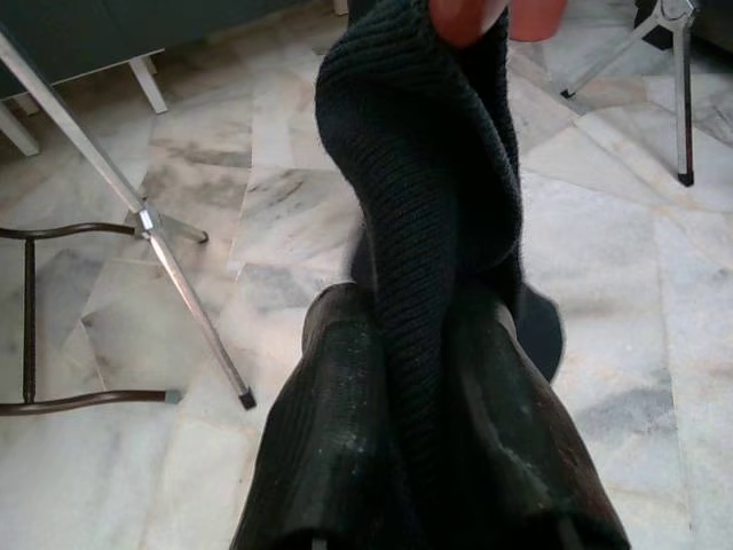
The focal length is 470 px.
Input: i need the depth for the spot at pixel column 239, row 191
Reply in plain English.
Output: The spot at pixel column 239, row 191 appears at a camera distance of 1.198 metres.
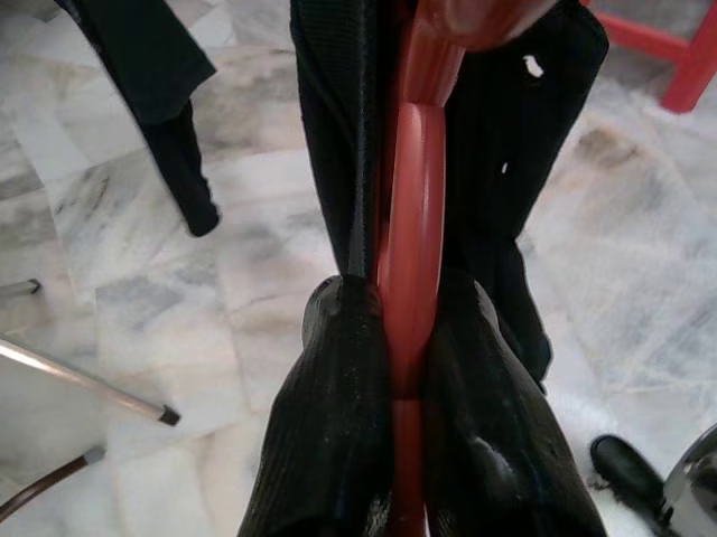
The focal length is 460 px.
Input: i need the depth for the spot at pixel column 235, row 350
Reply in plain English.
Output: The spot at pixel column 235, row 350 appears at a camera distance of 0.862 metres.
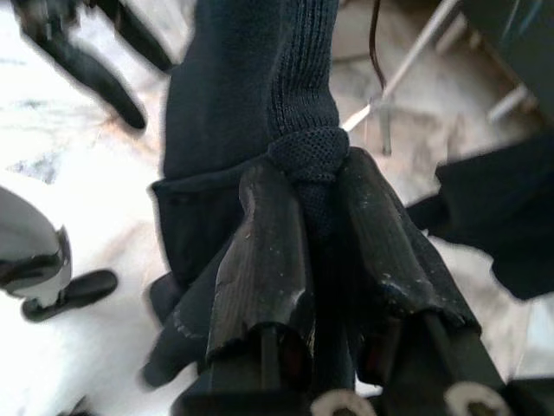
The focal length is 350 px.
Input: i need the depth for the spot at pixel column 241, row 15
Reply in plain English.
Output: The spot at pixel column 241, row 15 appears at a camera distance of 0.096 metres.
